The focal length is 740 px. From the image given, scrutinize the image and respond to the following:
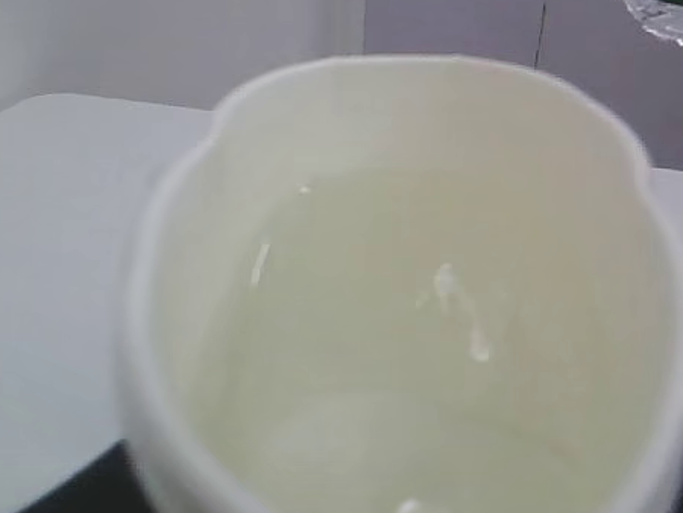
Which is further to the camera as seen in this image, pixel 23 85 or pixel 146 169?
pixel 23 85

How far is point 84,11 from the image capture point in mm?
643

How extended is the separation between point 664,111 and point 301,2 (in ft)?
2.858

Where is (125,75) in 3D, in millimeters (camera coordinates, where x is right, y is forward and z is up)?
(-208, 728, 176)

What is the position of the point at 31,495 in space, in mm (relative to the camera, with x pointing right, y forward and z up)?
(-100, 260, -77)

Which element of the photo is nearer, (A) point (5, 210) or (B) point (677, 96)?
(A) point (5, 210)

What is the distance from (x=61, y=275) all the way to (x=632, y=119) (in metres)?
1.465

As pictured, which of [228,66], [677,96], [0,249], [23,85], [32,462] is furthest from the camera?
[677,96]

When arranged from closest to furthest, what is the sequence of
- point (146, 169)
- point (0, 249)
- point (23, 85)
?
point (0, 249) → point (146, 169) → point (23, 85)

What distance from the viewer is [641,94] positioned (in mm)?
1553

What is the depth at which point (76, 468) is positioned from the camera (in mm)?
271

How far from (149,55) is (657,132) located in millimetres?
1220

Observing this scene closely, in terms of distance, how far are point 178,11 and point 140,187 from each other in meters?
0.396

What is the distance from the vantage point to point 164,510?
0.250ft

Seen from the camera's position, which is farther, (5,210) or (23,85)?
(23,85)

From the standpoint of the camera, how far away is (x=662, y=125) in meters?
1.582

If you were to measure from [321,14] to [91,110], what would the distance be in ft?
2.429

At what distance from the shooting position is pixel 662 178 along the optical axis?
1.686 ft

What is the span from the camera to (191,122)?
1.888ft

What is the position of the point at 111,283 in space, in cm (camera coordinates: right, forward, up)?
(-11.1, 37.4, -1.2)

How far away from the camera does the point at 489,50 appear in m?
1.537

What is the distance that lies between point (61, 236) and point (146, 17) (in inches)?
15.54

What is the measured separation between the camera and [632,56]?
59.57 inches
